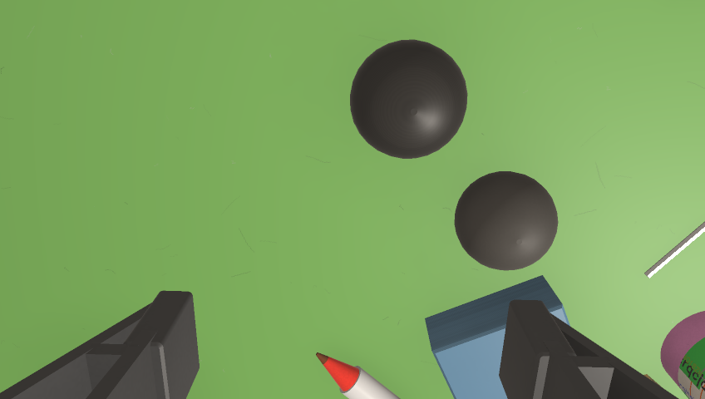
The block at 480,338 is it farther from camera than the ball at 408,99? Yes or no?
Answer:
Yes
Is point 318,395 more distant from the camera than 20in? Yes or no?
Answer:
No
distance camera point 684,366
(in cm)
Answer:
23.5cm
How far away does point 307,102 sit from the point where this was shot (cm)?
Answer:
21.2cm
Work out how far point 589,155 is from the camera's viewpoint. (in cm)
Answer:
21.9cm
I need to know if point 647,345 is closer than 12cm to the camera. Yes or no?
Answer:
No
